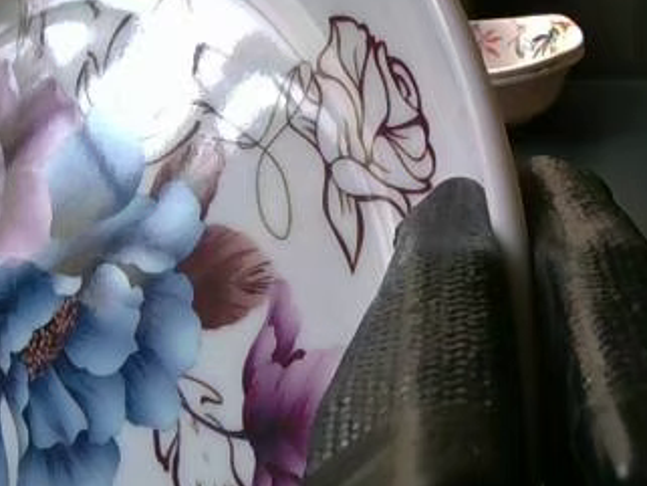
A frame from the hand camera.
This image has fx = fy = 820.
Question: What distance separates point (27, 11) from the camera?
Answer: ~16.1 centimetres.

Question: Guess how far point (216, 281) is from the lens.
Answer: ~13.0 centimetres.

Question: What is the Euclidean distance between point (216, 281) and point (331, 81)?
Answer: ~3.6 centimetres.

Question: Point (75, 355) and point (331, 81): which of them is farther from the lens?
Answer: Point (75, 355).

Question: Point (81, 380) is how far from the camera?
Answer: ~14.3 centimetres.

